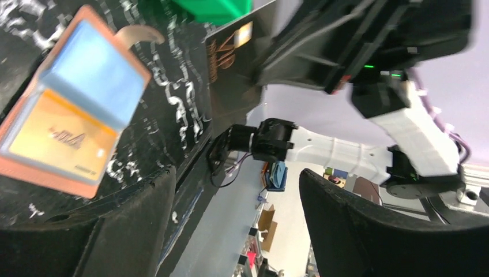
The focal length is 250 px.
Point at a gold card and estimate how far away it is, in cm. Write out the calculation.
Pixel: (63, 139)
Edge pixels: (26, 119), (105, 166)
Span in pixels = sqrt((105 - 26)**2 + (166 - 119)**2) = 92 px
Actual span ~ 8.4 cm
Distance = focal length * actual span / span in pixels = 250 * 8.4 / 92 = 22.8 cm
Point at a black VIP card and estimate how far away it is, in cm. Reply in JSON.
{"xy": [240, 40], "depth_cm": 13.6}
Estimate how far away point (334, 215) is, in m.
0.093
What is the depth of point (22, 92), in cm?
19.4
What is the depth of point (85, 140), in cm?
23.7
